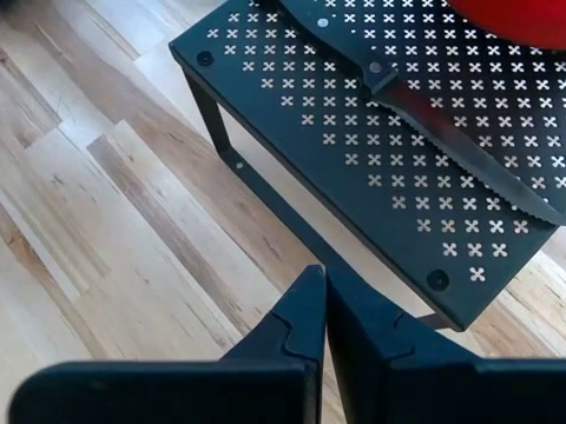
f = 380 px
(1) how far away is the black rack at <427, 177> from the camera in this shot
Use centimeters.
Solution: 18.7 cm
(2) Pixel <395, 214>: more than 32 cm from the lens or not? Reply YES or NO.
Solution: NO
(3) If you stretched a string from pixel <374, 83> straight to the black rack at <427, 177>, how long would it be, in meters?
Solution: 0.055 m
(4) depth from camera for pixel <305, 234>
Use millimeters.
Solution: 322 mm
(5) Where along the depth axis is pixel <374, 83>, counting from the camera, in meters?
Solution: 0.193 m
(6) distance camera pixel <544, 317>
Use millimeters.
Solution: 289 mm
